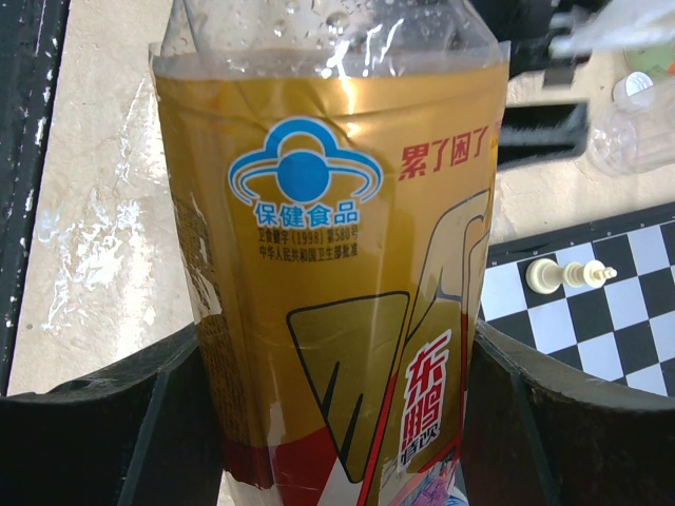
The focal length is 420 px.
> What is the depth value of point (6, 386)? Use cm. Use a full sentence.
From the lens, point (6, 386) is about 23.7 cm away.
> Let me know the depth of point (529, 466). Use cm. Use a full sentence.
From where the picture was taken, point (529, 466) is about 7.5 cm away.
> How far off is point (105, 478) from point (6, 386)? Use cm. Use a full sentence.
A string stretched from point (6, 386) to point (105, 478) would measure 23.8 cm.
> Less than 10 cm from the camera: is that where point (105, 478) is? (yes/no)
yes
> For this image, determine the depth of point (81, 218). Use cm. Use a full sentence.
The z-distance from the camera to point (81, 218) is 25.3 cm.
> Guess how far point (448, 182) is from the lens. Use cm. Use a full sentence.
Point (448, 182) appears at a camera distance of 6.7 cm.
